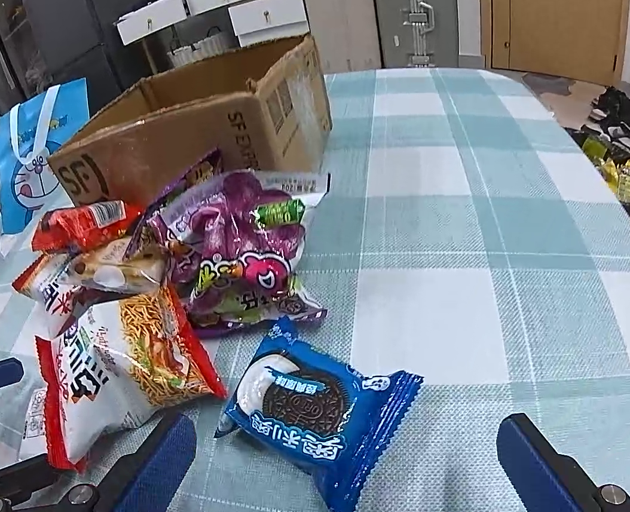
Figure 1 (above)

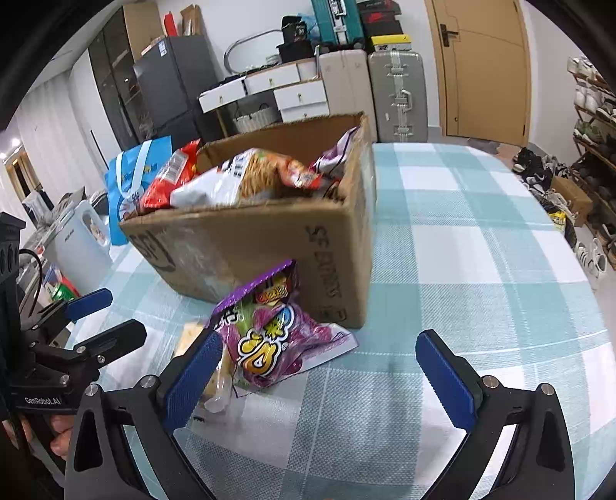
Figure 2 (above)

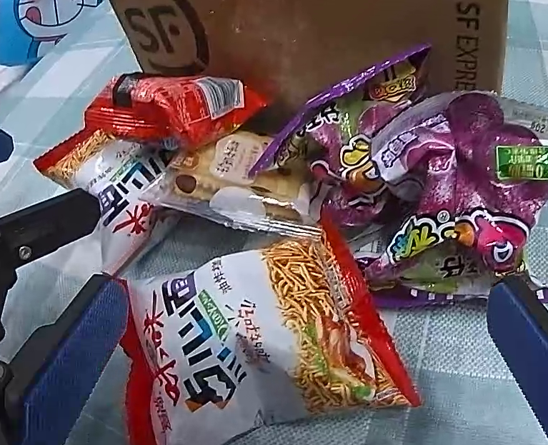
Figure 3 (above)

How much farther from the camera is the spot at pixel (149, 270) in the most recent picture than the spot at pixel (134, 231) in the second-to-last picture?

8.2cm

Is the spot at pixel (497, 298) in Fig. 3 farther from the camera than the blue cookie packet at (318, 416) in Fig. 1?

No

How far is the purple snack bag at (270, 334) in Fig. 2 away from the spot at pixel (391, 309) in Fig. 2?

10.3cm

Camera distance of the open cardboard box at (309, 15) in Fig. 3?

18.5cm

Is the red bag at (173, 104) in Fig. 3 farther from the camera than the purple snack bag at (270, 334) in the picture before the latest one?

Yes

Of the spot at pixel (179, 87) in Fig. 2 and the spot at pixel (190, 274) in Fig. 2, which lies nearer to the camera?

The spot at pixel (190, 274) in Fig. 2

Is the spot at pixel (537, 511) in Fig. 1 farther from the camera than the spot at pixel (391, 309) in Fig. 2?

No

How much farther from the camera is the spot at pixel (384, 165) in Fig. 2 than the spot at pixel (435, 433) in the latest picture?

21.3cm

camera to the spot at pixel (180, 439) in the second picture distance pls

13.0cm

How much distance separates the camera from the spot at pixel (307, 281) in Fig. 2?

13.9cm

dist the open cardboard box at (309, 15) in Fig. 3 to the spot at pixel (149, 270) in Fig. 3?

15.9cm

